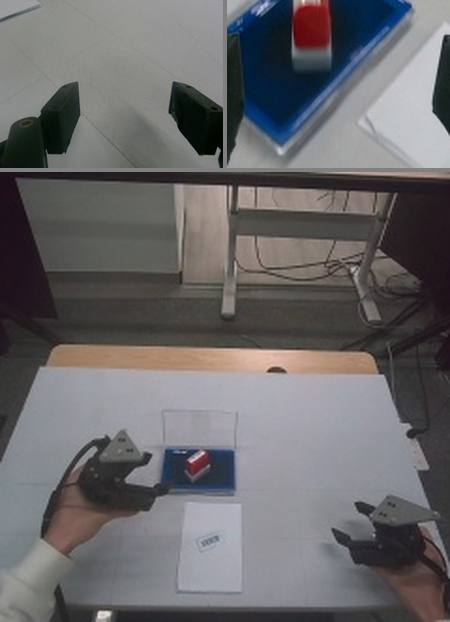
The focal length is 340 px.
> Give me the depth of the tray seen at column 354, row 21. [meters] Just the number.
0.233
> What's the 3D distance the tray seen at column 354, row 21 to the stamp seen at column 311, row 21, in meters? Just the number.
0.057
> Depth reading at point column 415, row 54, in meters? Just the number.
0.241
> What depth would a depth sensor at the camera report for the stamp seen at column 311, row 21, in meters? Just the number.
0.183
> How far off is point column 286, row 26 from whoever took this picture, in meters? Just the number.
0.228
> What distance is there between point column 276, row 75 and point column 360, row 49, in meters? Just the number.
0.056
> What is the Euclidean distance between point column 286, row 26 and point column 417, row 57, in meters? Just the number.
0.091
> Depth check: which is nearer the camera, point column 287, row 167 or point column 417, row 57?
point column 287, row 167
